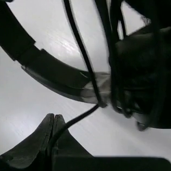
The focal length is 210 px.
### Report the depth value at pixel x=18, y=33.
0.167 m

### Pixel x=19, y=120 and pixel x=117, y=150: which of them is farther from the lens?
pixel x=19, y=120

### Quick one: depth of pixel x=67, y=103?
0.360 m

### Can you tell if pixel x=96, y=118 is more than 0.5 m away from the camera? Write 1 for yes and 0 for no.
0

### How far does the camera sit from pixel x=36, y=124?
0.370 m

### Estimate the distance between the camera and pixel x=25, y=87.
0.385 m

